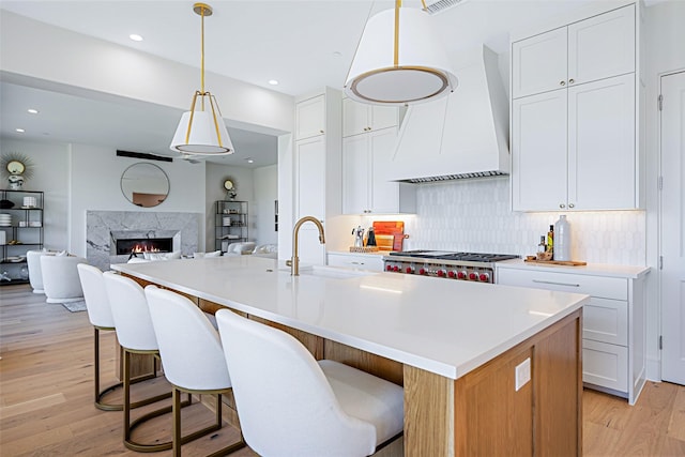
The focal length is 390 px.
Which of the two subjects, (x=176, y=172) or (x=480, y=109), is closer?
(x=480, y=109)

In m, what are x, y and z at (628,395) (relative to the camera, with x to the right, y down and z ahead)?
(1.86, 1.09, 2.54)

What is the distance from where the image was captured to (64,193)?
8.16m

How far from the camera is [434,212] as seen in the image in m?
4.27

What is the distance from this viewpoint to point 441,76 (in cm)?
162

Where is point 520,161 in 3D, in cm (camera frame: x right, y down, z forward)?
(147, -56, 322)

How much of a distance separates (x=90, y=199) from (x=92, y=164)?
74cm

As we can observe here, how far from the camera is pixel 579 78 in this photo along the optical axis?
2895 millimetres

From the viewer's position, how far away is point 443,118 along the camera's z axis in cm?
361

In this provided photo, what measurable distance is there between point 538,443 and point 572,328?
0.47m

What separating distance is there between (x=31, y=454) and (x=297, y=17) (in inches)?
128

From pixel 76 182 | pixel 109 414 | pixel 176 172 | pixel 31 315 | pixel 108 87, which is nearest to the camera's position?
pixel 109 414

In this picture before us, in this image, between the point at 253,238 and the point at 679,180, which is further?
the point at 253,238

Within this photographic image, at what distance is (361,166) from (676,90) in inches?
111

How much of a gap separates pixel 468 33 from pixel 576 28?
802 millimetres

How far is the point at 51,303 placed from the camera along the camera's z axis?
5.71 meters

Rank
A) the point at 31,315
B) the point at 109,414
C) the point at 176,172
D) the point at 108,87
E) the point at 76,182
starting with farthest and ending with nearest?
the point at 176,172 > the point at 76,182 > the point at 31,315 > the point at 108,87 > the point at 109,414

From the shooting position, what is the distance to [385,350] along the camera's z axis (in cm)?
96

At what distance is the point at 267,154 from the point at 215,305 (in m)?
7.21

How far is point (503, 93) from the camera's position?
11.7 feet

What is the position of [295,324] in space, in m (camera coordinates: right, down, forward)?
(-0.15, 0.30, 1.21)

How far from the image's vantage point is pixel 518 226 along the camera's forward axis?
362 cm

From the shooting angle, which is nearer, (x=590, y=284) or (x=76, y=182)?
(x=590, y=284)
